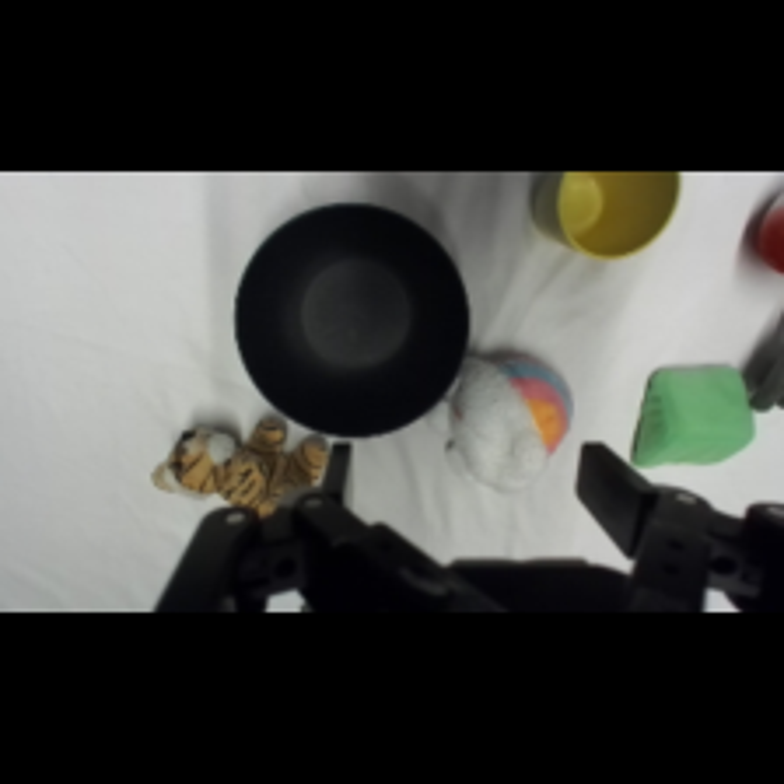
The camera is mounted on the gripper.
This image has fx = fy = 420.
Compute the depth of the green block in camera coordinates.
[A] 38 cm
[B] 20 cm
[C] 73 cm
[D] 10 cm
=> A
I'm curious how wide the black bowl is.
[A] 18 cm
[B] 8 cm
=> A
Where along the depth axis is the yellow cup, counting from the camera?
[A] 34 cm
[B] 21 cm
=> A
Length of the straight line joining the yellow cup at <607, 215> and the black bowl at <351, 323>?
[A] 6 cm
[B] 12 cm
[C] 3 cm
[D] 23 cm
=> D
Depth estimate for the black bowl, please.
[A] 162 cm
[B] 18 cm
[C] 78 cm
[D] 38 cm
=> D
